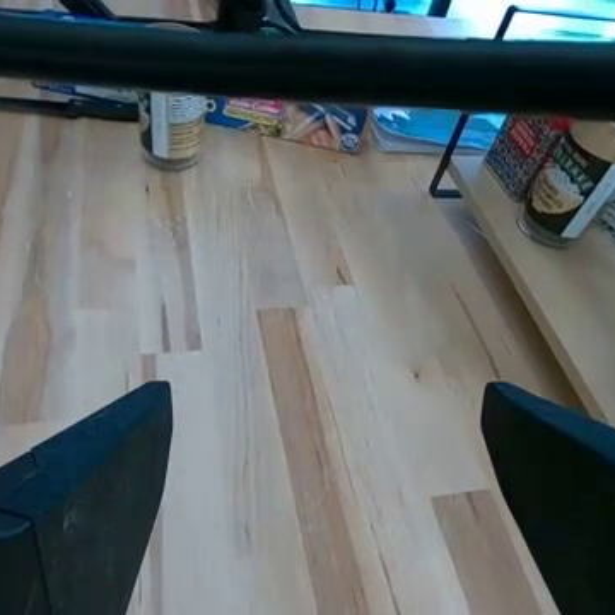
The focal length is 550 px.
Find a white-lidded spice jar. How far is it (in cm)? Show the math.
Position in the image: (603, 147)
Opposite edges: (555, 146), (608, 194)
Apparent span = √((608 - 555)² + (194 - 146)²) = 72 px
Actual span ≈ 5.4 cm
Distance = focal length × actual span / apparent span = 550 × 5.4 / 72 = 41.2 cm
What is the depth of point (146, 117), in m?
0.481
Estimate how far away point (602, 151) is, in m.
0.396
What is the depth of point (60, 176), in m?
0.487
